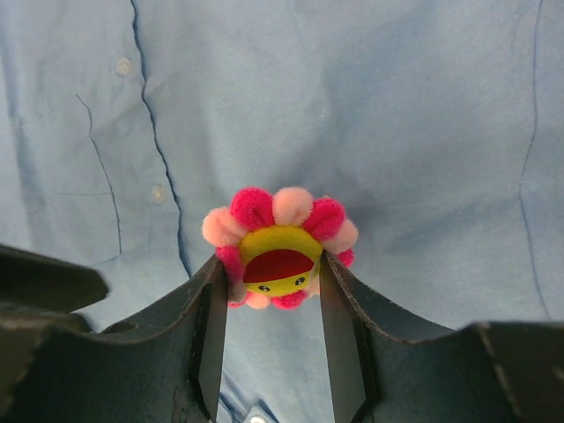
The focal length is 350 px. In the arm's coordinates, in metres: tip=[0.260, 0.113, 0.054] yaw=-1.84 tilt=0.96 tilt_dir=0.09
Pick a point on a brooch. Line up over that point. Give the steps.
Brooch: at (280, 251)
Spot straight below the gripper: (275, 260)
Offset right in the image ≈ 0.008 m
Offset up in the image ≈ 0.004 m
Image right, in the arm's axes = (cos(yaw), sin(yaw)) = (cos(-1.84), sin(-1.84)) = (-0.266, -0.964)
Image up, in the arm's axes = (-sin(yaw), cos(yaw)) = (0.964, -0.266)
Move = offset right · image right + offset up · image up = 0.008 · (-0.266, -0.964) + 0.004 · (0.964, -0.266) = (0.002, -0.009) m
Target = tip + move = (0.260, 0.113) + (0.002, -0.009) = (0.262, 0.104) m
Length of the move = √(0.002² + (-0.009)²) = 0.009 m
Lined up before moving (within 0.02 m)? 0.009 < 0.02, so yes
